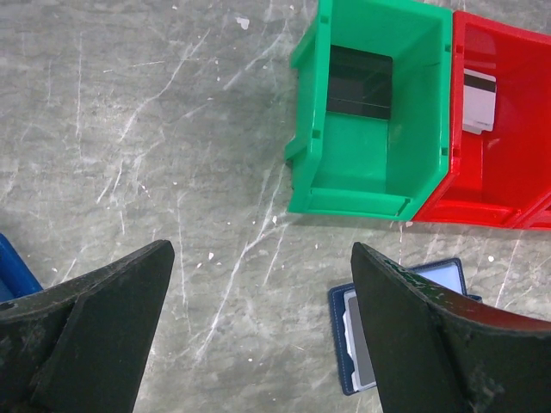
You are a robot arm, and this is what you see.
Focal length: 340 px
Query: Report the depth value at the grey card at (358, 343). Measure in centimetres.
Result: The grey card at (358, 343) sits about 32 centimetres away.
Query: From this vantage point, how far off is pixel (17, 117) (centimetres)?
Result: It's 27 centimetres away.
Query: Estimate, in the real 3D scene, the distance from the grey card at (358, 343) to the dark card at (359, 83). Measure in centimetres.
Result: That's roughly 25 centimetres.
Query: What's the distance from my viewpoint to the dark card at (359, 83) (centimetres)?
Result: It's 34 centimetres away.
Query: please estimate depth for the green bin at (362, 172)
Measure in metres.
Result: I'd estimate 0.34 metres.
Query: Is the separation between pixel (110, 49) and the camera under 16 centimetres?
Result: nope
